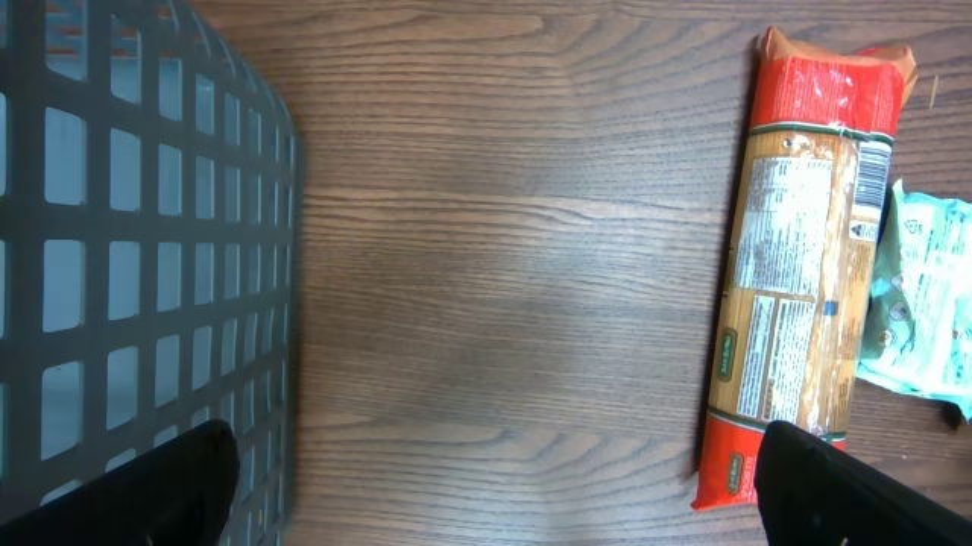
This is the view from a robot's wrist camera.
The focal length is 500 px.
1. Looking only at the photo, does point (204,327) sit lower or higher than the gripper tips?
Higher.
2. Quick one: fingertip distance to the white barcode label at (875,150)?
31.8 centimetres.
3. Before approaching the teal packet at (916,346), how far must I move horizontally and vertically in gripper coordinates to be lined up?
Right 25.6 centimetres, then down 9.5 centimetres.
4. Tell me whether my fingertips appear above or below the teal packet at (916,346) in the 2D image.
Below.
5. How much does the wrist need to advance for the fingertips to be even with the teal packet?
17.3 centimetres.
